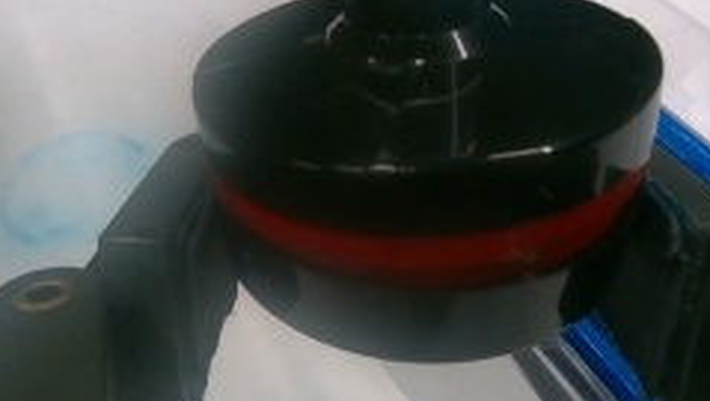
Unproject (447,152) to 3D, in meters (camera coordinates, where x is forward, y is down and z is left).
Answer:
(0.067, -0.005, -0.010)

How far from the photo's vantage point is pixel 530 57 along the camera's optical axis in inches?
3.13

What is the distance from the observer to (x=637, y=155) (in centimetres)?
7.6

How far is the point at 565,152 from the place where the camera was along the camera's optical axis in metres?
0.068

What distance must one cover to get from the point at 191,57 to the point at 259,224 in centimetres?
17.2

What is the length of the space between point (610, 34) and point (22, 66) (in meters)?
0.208

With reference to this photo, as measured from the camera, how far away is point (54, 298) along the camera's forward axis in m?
0.070

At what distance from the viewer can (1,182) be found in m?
0.194

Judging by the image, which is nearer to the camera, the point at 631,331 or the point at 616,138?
the point at 616,138

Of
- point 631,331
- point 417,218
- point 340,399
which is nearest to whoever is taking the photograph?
point 417,218

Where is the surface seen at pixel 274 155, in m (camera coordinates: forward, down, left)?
(0.070, -0.005, 0.009)

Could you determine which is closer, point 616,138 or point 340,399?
point 616,138

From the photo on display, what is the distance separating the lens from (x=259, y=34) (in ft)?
0.304

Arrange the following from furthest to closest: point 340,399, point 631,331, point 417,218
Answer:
point 340,399
point 631,331
point 417,218

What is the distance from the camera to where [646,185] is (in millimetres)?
86

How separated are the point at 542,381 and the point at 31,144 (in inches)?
6.59

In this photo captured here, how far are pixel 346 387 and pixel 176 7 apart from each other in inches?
6.55

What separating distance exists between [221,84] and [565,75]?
1.70 inches

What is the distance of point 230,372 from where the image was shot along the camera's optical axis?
162 millimetres

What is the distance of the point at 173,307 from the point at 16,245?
0.130 metres

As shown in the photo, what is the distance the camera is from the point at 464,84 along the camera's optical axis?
0.248 feet

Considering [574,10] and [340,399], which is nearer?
[574,10]

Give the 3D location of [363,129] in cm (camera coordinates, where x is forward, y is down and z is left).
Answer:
(7.2, -0.8, -0.1)
